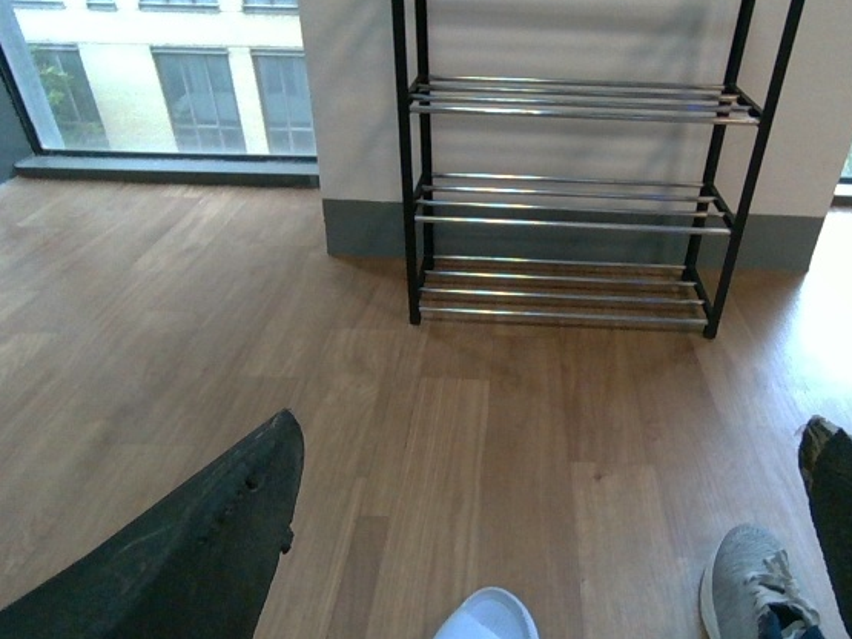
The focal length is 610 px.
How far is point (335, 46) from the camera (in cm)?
101.0
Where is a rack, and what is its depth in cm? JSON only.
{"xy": [574, 288], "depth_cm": 108.7}
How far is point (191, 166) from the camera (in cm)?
154.7
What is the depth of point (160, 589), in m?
0.064
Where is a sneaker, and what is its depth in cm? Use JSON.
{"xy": [759, 621], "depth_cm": 52.5}
